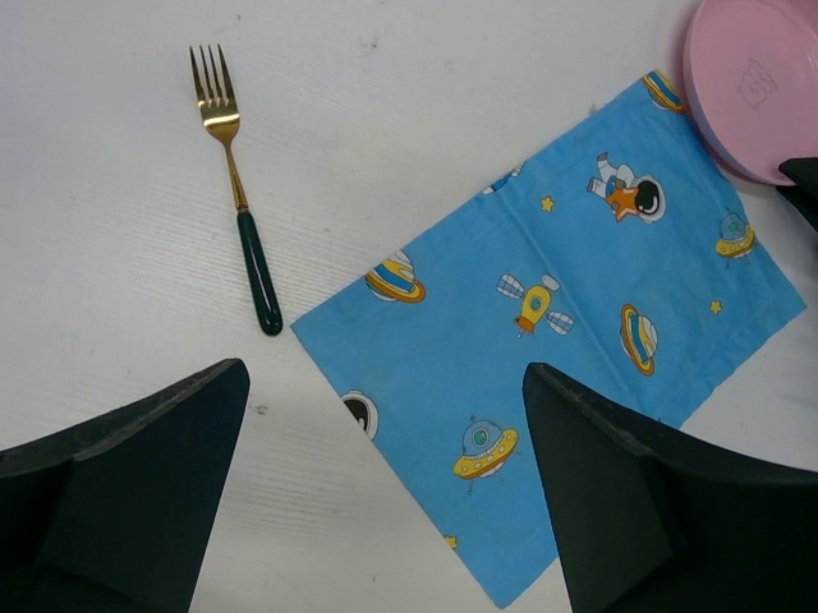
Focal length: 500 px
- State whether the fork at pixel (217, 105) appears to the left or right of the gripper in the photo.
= left
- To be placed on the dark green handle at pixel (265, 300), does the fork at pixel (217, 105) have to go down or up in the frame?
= down
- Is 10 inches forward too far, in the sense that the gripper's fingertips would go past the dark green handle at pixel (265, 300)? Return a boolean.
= True
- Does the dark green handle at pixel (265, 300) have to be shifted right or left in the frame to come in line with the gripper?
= right
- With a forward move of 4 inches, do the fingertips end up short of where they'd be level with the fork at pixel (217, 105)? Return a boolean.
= True
